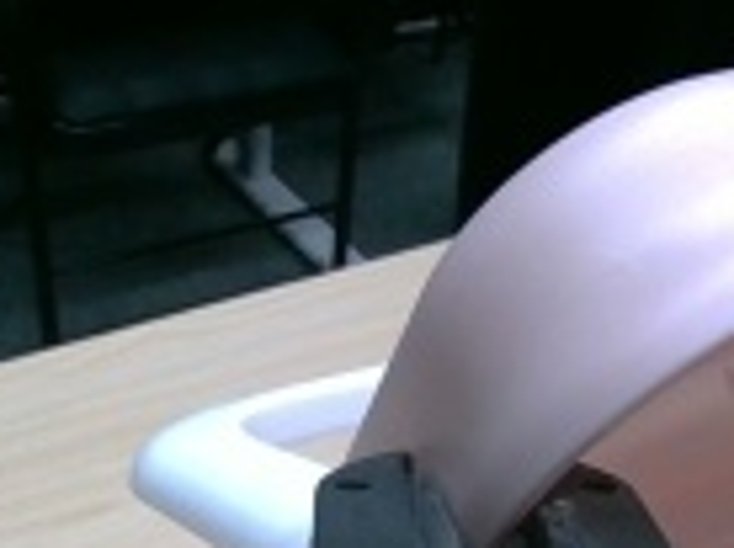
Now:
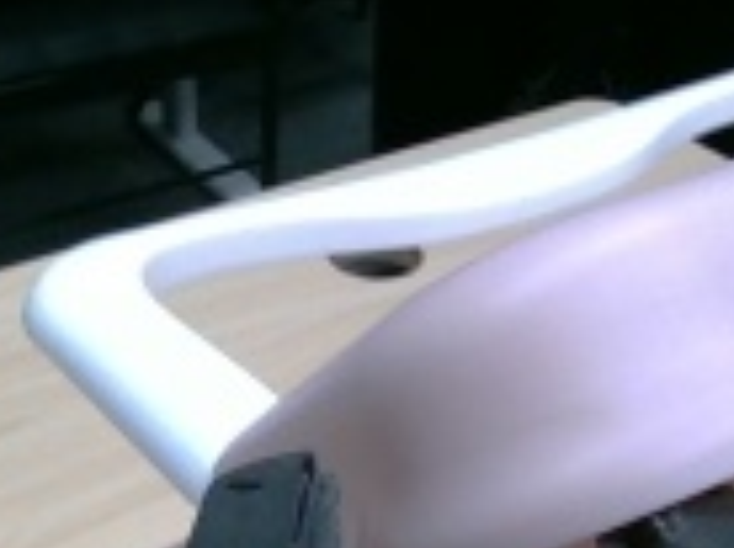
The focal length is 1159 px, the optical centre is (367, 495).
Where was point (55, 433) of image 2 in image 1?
[143, 519]
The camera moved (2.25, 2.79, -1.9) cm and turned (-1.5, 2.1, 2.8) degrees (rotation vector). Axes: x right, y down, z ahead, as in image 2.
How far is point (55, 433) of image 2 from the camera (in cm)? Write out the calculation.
In image 1: (143, 519)
Lens distortion: small
Without the rotation = (143, 519) rotated by (1.5, -2.1, -2.8) degrees = (99, 501)
Parallax in y = 501 - 433 = 68 px
Pixels from centre = 501 - 495 = 6 px
Depth = (focal length · move down - pixels from centre · move ahead) / parallax = (1159 · 2.79 - 6 · (-1.9)) / 68 = (3233.61 - (-11.4)) / 68 = 3245.01 / 68 = 47.7 cm
